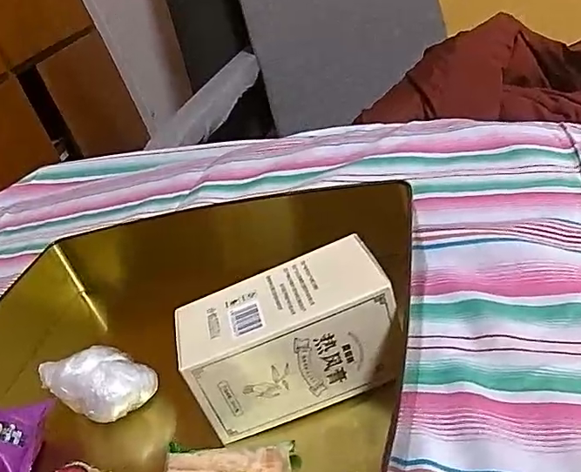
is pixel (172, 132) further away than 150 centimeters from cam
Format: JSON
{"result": false}
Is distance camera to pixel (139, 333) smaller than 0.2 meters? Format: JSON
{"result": false}
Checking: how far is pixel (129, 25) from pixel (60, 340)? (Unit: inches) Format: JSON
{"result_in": 48.2}
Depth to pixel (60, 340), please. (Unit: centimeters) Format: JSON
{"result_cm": 35.9}
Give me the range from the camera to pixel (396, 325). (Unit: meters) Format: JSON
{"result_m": 0.225}
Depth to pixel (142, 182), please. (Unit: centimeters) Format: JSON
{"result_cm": 57.4}
